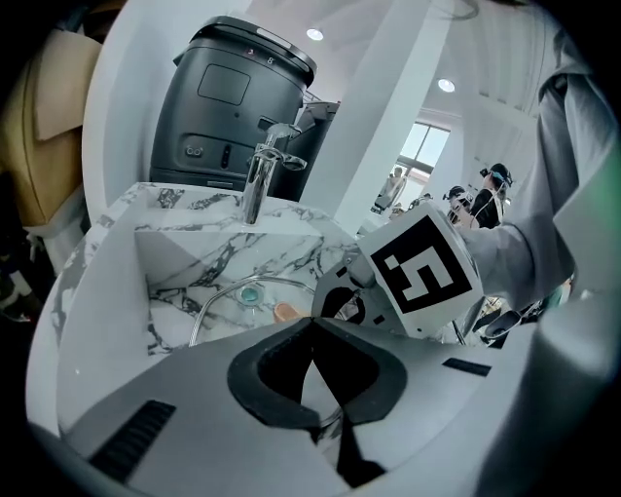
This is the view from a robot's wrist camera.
Q1. Which lies at a shorter distance from the camera: the spot at pixel <351, 142> or the spot at pixel <382, 290>?
A1. the spot at pixel <382, 290>

Q2. Can you tell how far the spot at pixel <329, 240> is from the camera? In inches, please.
A2. 15.2in

Q3. What's the distance to the spot at pixel <245, 198> from the camera position? In inches, please.
A3. 9.8in

Q4. The spot at pixel <234, 187> vs the spot at pixel <192, 324>: how much deeper into the scene is the first? In inches, please.
A4. 14.0in

Q5. From where this photo was taken, how far away is the spot at pixel <422, 330>? In inches, please.
A5. 3.2in

Q6. Next, the distance between the spot at pixel <351, 142> and the spot at pixel <192, 324>. In inches, please.
A6. 27.1in

